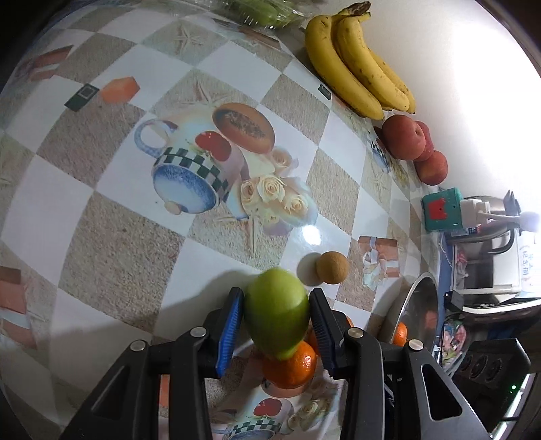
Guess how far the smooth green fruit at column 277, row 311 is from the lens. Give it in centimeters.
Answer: 10 cm
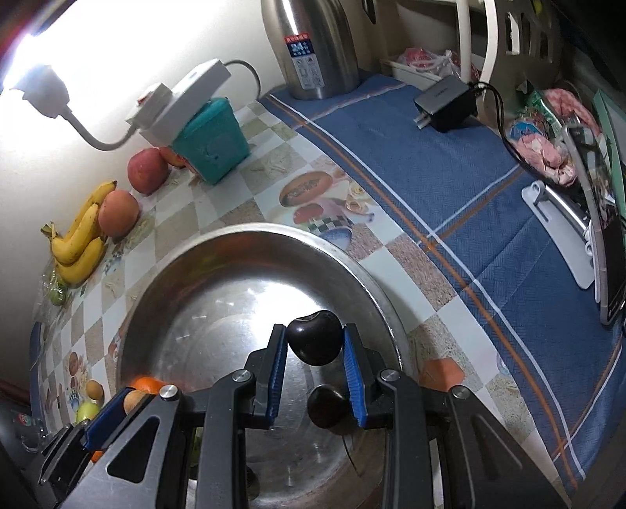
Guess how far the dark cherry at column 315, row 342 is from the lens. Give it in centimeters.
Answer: 11 cm
